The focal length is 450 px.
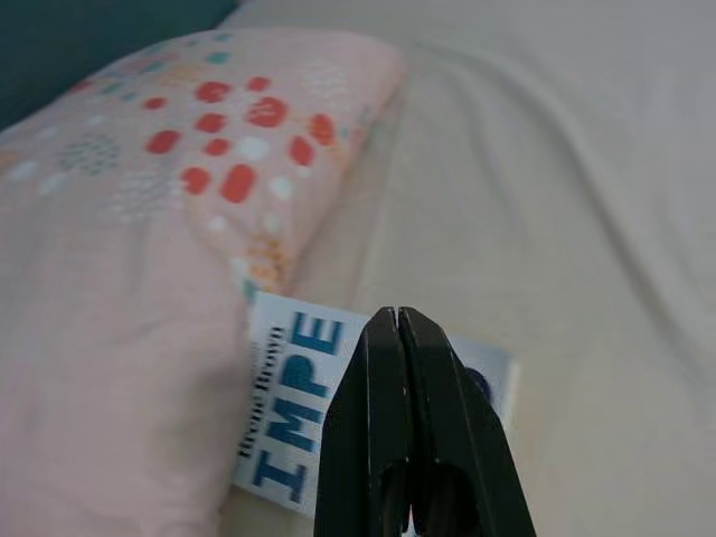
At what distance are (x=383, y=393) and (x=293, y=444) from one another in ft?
0.93

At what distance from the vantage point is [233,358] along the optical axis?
0.33m

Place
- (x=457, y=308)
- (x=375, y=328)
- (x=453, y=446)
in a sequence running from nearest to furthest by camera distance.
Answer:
(x=453, y=446) < (x=375, y=328) < (x=457, y=308)

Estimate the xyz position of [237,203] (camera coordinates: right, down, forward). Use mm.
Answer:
(-96, -50, 368)

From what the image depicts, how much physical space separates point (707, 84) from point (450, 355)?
0.63 metres

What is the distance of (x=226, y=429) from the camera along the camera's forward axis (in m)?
0.32

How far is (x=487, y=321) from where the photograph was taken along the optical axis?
14.63 inches

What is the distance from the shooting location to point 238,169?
380mm

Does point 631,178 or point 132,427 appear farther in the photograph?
point 631,178

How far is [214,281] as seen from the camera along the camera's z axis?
1.110ft

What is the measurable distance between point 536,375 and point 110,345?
11.91 inches

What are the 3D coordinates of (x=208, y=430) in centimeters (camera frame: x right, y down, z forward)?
(-10.0, 11.3, 30.7)

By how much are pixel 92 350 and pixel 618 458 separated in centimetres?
35.4

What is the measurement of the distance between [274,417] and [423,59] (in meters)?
0.51

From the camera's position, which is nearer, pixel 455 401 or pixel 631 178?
pixel 455 401

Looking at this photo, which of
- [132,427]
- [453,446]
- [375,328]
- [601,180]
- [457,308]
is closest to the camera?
[453,446]

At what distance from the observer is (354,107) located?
0.49m

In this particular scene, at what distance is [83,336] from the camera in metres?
0.29

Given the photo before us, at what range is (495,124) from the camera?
1.700 ft

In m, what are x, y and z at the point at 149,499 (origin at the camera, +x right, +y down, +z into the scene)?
(-0.125, 0.143, 0.272)

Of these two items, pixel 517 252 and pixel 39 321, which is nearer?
pixel 39 321

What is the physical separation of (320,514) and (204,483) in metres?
0.28

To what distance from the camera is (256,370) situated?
1.151 ft
